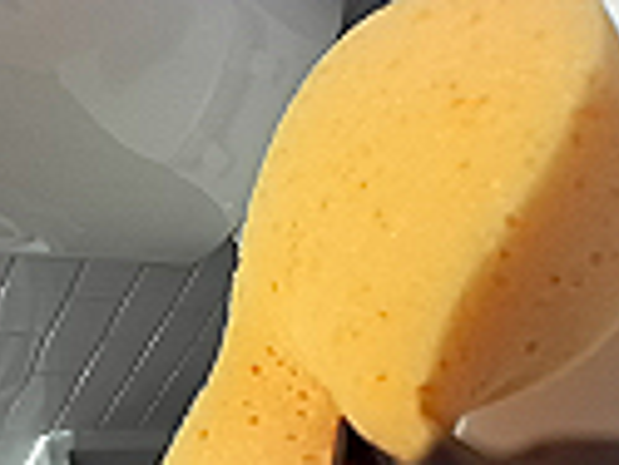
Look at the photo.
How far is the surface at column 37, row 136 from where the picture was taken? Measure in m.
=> About 0.308 m.
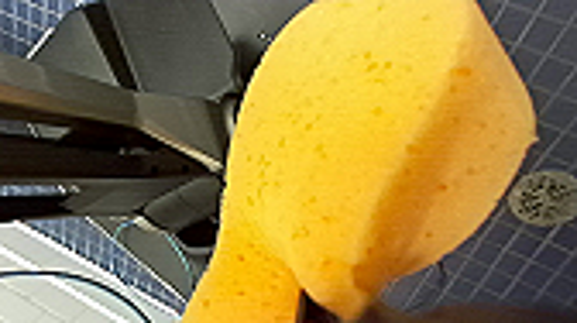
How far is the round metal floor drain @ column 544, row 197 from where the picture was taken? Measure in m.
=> About 0.609 m.
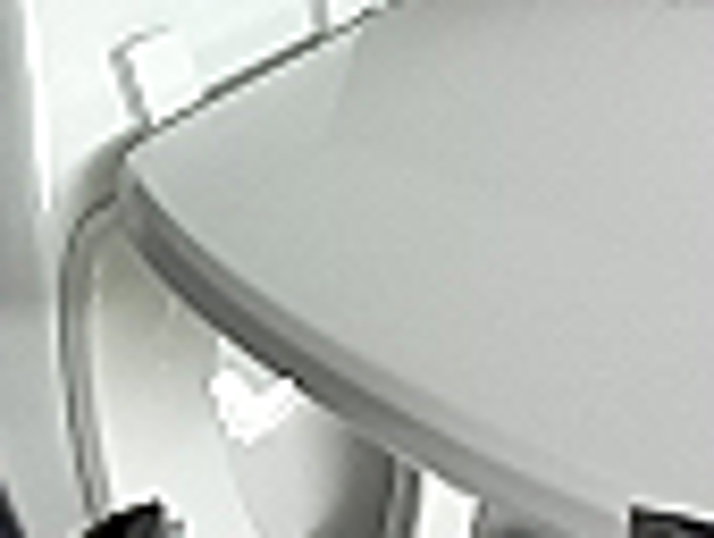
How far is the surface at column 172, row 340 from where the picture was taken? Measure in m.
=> About 0.344 m.
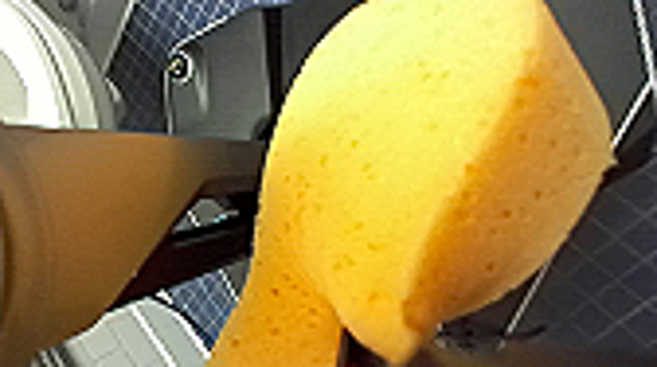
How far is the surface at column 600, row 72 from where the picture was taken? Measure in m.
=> About 0.324 m.
